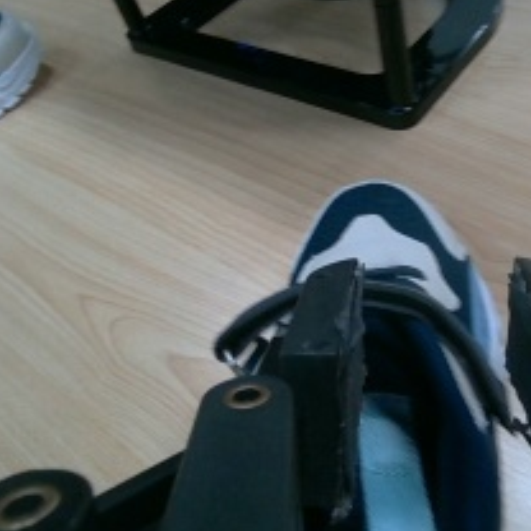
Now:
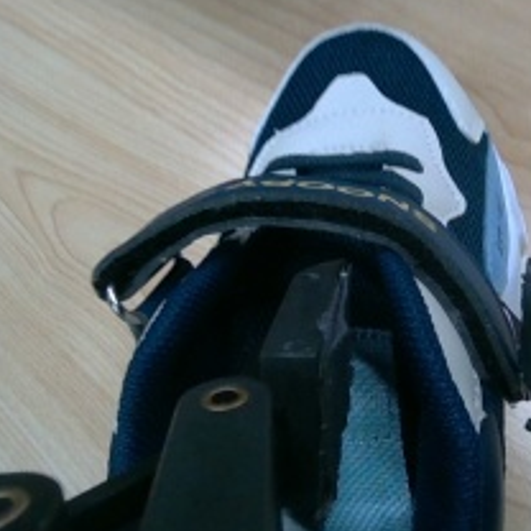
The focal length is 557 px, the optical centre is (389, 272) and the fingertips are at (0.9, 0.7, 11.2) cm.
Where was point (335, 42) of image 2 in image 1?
[353, 192]
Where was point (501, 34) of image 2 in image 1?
[472, 185]
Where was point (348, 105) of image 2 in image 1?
[367, 236]
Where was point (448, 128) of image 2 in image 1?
[440, 251]
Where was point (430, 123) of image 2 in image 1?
[427, 248]
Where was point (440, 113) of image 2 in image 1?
[434, 241]
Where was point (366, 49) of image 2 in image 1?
[376, 197]
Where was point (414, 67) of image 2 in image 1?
[412, 209]
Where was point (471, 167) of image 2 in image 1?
[460, 277]
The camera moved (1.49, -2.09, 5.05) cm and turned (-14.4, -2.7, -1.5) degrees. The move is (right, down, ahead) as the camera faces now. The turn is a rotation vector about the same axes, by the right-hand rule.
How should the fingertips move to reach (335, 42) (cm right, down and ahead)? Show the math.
Match in image 1: (353, 192)
Lens distortion: small
Corrected for the turn = (353, 192) rotated by (14.4, 2.7, 1.5) degrees = (382, 40)
Parallax in x = 382 - 335 = 47 px
Pixels from centre = 382 - 389 = -7 px
Depth = (focal length * move right - pixels from centre * move ahead) / parallax = (557 * 1.49 - (-7) * 5.05) / 47 = (829.93 - (-35.35)) / 47 = 865.28 / 47 = 18.4 cm
Right of the camera = (x - centre x) * depth / focal length = (335 - 389) * 18.4 / 557 = -1.8 cm
Down from the camera = (y - centre y) * depth / focal length = (42 - 272) * 18.4 / 557 = -7.6 cm
From the fingertips = (right, down, depth) - fingertips = (-1.8, -7.6, 18.4) - (0.9, 0.7, 11.2) = (-2.7, -8.3, 7.2) cm
Between the fingers? no
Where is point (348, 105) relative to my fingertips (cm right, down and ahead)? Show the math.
Match in image 1: (367, 236)
Lens distortion: small
Corrected for the turn = (367, 236) rotated by (14.4, 2.7, 1.5) degrees = (396, 90)
Parallax in x = 396 - 348 = 48 px
Pixels from centre = 396 - 389 = 7 px
Depth = (focal length * move right - pixels from centre * move ahead) / parallax = (557 * 1.49 - 7 * 5.05) / 48 = (829.93 - 35.35) / 48 = 794.58 / 48 = 16.6 cm
Right of the camera = (x - centre x) * depth / focal length = (348 - 389) * 16.6 / 557 = -1.2 cm
Down from the camera = (y - centre y) * depth / focal length = (105 - 272) * 16.6 / 557 = -5.0 cm
From the fingertips = (right, down, depth) - fingertips = (-1.2, -5.0, 16.6) - (0.9, 0.7, 11.2) = (-2.1, -5.7, 5.4) cm
Between the fingers? no
